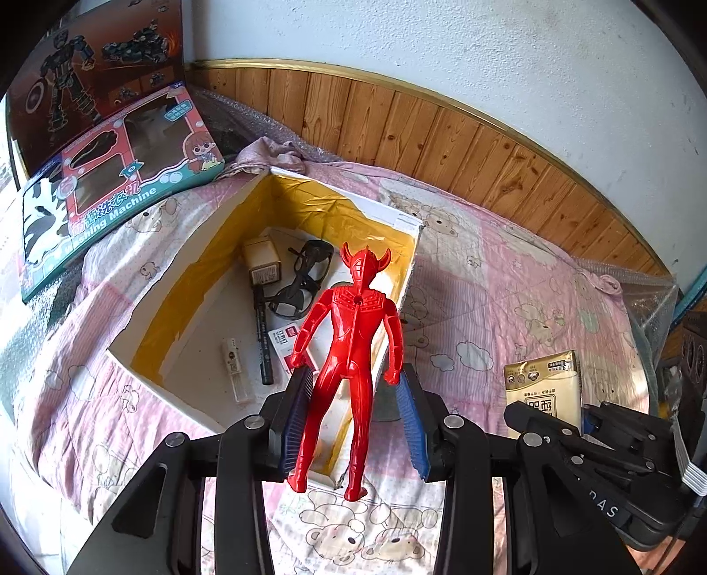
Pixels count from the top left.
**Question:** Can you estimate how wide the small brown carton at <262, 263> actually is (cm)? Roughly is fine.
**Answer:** 4 cm

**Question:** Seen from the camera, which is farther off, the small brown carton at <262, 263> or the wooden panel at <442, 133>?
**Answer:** the wooden panel

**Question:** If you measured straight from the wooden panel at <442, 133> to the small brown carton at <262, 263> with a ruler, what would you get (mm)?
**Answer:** 452 mm

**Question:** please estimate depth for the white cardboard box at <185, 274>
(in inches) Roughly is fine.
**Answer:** 10 in

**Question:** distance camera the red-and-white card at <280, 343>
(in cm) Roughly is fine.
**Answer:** 32 cm

